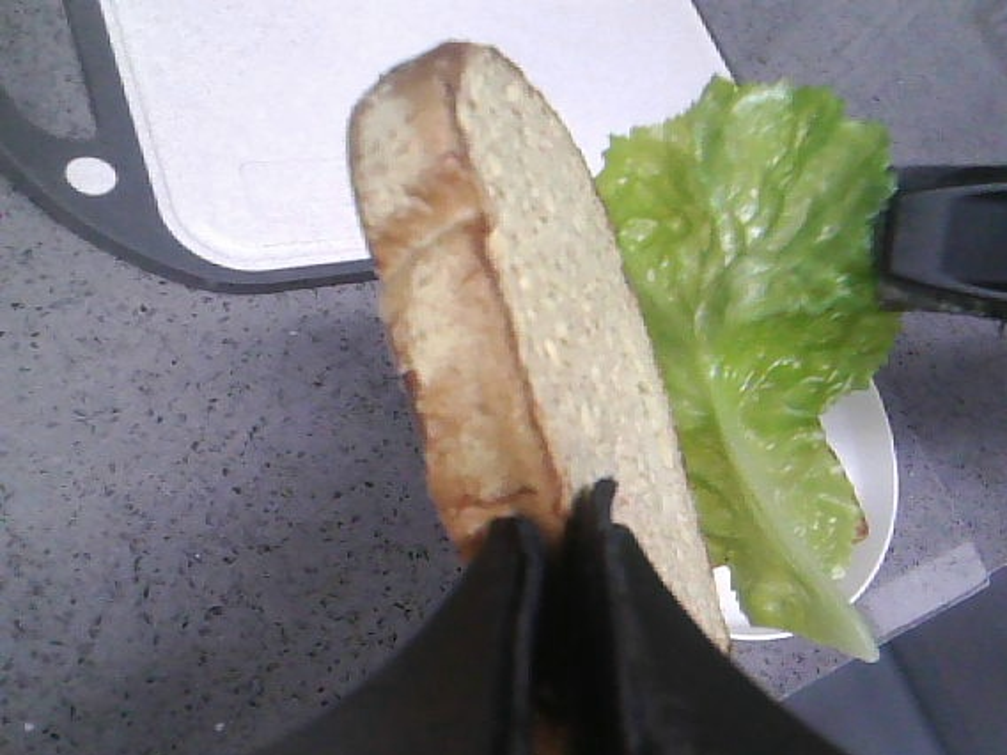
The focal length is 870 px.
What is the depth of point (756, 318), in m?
0.24
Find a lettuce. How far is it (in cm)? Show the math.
Location: (747, 202)
Edges: (741, 86), (762, 623)
Apparent size = √((762 − 741)² + (623 − 86)²) = 537 px
Physical size ≈ 15.8 cm
Depth = focal length × physical size / apparent size = 870 × 15.8 / 537 = 25.6 cm
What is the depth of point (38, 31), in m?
0.32
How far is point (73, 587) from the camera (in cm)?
24.9
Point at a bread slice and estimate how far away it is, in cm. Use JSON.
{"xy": [506, 302], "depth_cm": 11.3}
